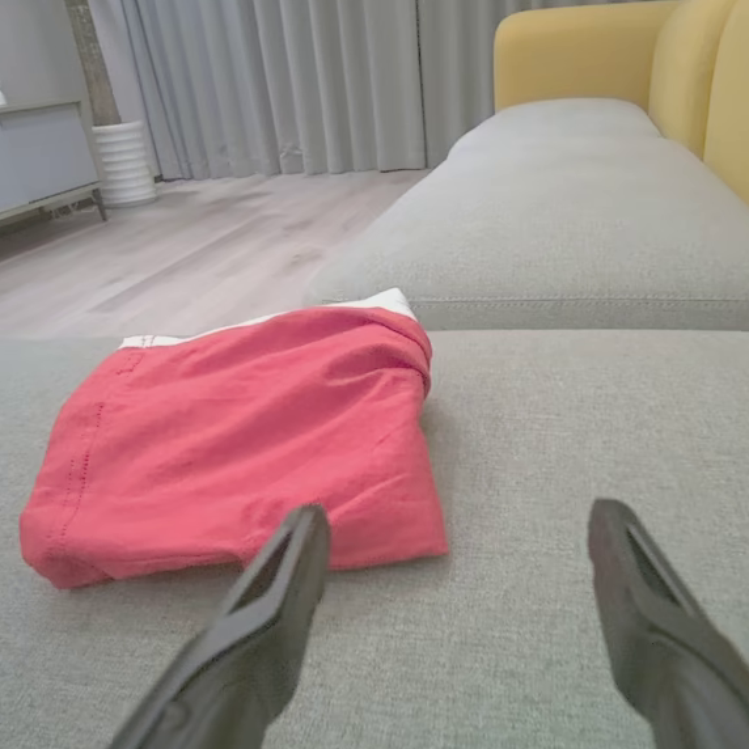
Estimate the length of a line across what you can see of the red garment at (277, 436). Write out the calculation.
Real size: about 14.9 cm
Opposite edges: (46, 456), (418, 425)
Size in the image = sqrt((418 - 46)^2 + (456 - 425)^2) = 373 px
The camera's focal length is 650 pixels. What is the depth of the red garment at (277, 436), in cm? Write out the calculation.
Depth = focal length * real size / size in the image = 650 * 14.9 / 373 = 26.0 cm
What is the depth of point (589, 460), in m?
0.286
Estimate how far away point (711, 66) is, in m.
1.440
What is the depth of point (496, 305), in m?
0.645
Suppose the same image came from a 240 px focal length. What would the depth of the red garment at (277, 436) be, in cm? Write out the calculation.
Depth = focal length * real size / size in the image = 240 * 14.9 / 373 = 9.6 cm
